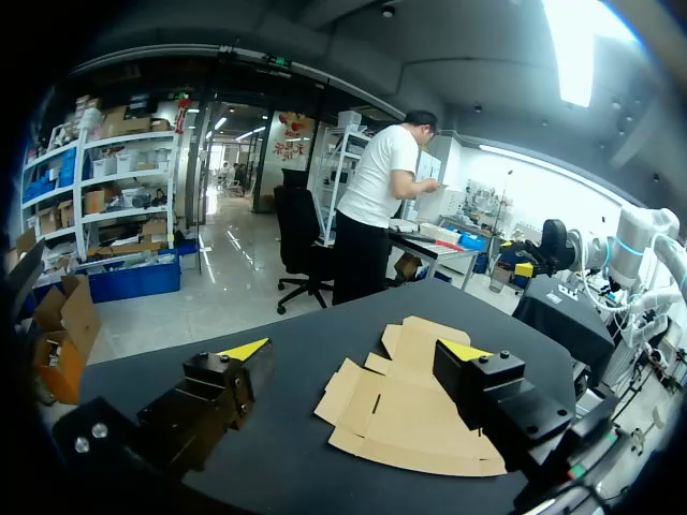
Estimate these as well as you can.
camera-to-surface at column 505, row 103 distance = 2.45 m.
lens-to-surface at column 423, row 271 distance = 2.32 m.
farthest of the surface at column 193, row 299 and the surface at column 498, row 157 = The surface at column 498, row 157.
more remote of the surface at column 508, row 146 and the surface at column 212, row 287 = The surface at column 508, row 146.
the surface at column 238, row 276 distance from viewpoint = 2.04 m.
